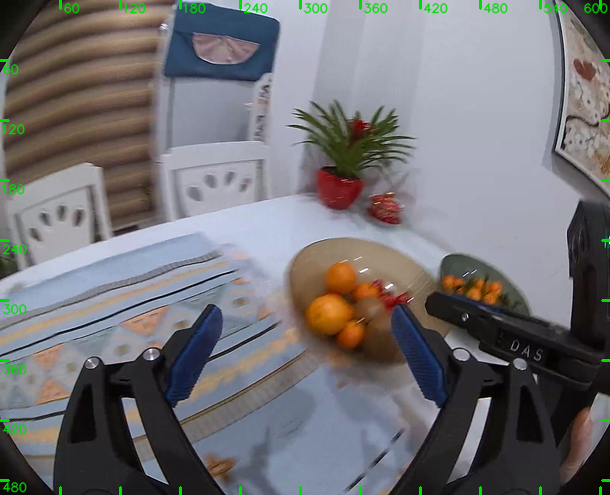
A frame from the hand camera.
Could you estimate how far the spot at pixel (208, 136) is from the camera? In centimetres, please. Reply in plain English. The z-distance from the camera to the spot at pixel (208, 136) is 97.5 centimetres.
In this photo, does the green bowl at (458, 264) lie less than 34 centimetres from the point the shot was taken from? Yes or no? no
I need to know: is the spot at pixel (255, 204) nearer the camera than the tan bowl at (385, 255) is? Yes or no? no
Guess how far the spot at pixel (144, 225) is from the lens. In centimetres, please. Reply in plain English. The distance between the lens and the spot at pixel (144, 225) is 152.2 centimetres.
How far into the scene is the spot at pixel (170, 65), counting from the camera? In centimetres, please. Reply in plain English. The spot at pixel (170, 65) sits 64.0 centimetres from the camera.
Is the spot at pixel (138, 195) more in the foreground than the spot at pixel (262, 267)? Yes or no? no
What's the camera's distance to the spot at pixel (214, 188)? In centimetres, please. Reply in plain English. From where the picture was taken, the spot at pixel (214, 188) is about 66.4 centimetres away.
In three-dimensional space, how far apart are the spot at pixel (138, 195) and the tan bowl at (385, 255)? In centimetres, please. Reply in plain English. The segment joining the spot at pixel (138, 195) and the tan bowl at (385, 255) has a length of 171.1 centimetres.
